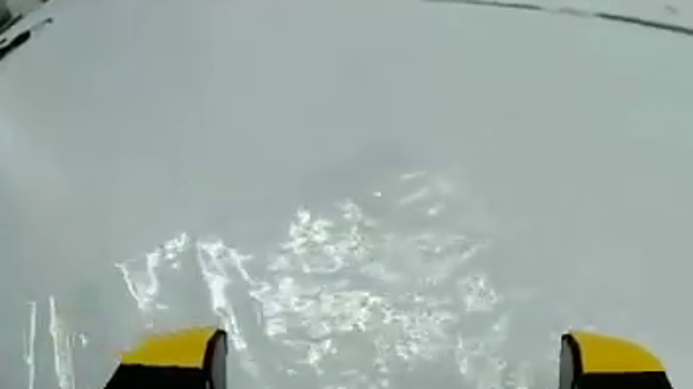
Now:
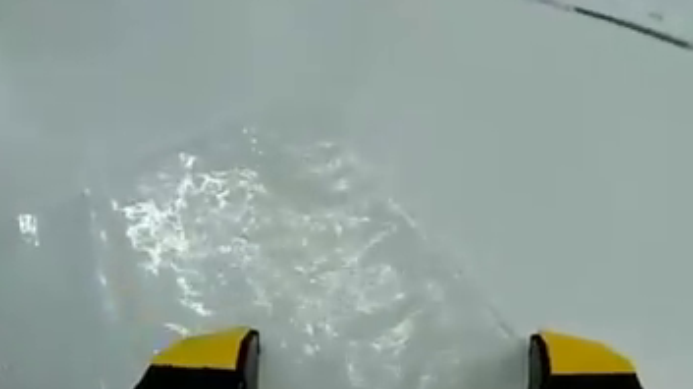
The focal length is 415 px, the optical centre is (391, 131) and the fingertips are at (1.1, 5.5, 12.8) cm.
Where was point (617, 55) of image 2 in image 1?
[642, 55]
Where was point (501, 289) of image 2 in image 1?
[562, 290]
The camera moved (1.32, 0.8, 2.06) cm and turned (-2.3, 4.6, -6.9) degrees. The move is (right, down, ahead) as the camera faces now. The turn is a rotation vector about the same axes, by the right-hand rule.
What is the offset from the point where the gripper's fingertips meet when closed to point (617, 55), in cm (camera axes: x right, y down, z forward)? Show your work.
In image 1: (642, 55)
Lens distortion: too large to triangulate
Depth by eye ~ 28.0 cm
Right of the camera ~ 17.3 cm
Down from the camera ~ -5.8 cm
From the fingertips = (right, down, depth) - fingertips = (17.3, -5.8, 28.0) - (1.1, 5.5, 12.8) = (16.2, -11.3, 15.2) cm
Between the fingers? no
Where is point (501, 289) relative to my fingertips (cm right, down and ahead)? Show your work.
In image 1: (562, 290)
Lens distortion: too large to triangulate
Depth by eye ~ 14.3 cm
Right of the camera ~ 4.1 cm
Down from the camera ~ 5.9 cm
From the fingertips = (right, down, depth) - fingertips = (4.1, 5.9, 14.3) - (1.1, 5.5, 12.8) = (3.0, 0.4, 1.5) cm
Between the fingers? no
